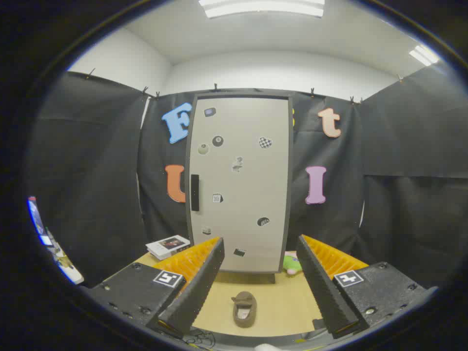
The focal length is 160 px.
The distance separating the black handle located at (194, 193) and the tall grey shoe cabinet located at (240, 180) is roughly 18 centimetres.
The width of the tall grey shoe cabinet located at (240, 180) is 42 centimetres.
The range from the camera to the tall grey shoe cabinet located at (240, 180) is 58 centimetres.
